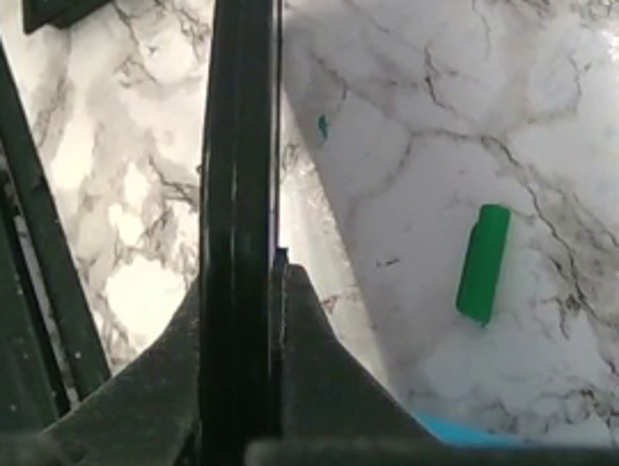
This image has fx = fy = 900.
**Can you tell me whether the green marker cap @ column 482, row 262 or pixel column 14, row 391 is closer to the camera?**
the green marker cap @ column 482, row 262

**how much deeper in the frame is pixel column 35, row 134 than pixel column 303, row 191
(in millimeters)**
102 mm

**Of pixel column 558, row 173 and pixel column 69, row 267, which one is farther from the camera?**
pixel column 69, row 267

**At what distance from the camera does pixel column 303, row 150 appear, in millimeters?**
383 mm

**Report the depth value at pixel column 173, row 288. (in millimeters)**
402 mm

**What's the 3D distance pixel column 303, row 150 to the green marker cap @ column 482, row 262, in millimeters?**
99 mm

